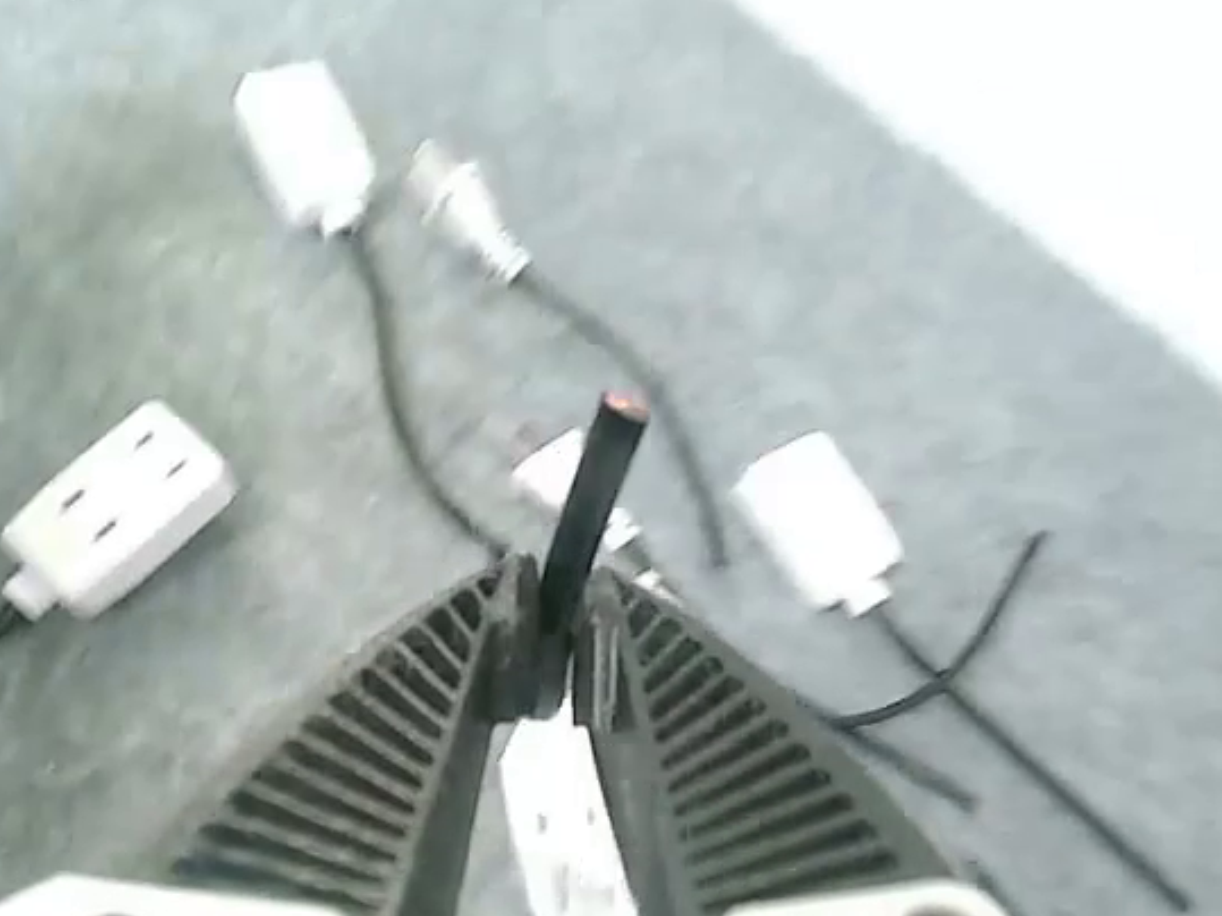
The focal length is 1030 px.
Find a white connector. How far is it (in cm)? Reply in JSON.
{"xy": [300, 128], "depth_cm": 39.2}
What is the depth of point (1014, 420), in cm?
43.3
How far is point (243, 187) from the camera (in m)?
0.40
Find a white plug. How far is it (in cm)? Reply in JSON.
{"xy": [107, 520], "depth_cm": 28.4}
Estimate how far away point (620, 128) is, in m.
0.48
